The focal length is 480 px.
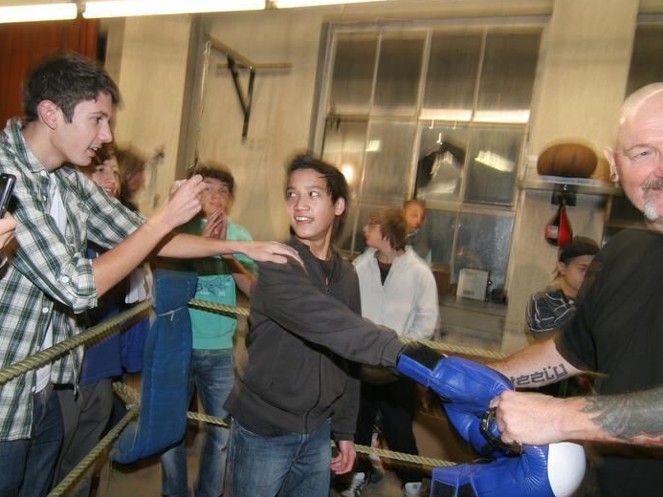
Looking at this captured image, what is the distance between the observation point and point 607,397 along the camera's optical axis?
118cm

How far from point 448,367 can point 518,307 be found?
3851 millimetres

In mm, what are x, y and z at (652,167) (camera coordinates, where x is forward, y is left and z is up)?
(1443, -909, 229)

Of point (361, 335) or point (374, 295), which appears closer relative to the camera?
point (361, 335)

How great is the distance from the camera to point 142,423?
86.4 inches

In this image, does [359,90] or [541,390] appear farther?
[359,90]

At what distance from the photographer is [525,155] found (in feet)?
16.6

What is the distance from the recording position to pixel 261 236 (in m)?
5.64

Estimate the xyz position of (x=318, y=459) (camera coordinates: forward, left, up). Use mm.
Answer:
(1854, 55, -813)

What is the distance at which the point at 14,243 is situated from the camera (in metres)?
1.45

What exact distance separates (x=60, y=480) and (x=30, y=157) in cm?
149

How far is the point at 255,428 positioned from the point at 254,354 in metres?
0.27

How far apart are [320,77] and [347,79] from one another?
0.31 metres

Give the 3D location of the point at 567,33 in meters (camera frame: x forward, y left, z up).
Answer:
(4.79, -2.24, 2.05)

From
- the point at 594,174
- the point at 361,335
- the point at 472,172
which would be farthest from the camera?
the point at 472,172

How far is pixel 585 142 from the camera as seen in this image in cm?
461

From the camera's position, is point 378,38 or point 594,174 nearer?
point 594,174

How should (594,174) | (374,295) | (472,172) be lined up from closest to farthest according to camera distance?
(374,295) < (594,174) < (472,172)

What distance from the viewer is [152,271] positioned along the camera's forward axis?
239cm

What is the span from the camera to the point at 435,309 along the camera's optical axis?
3.68 m

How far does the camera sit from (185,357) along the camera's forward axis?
7.62 ft

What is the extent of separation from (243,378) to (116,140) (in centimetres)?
470

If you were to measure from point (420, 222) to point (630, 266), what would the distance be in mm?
3254
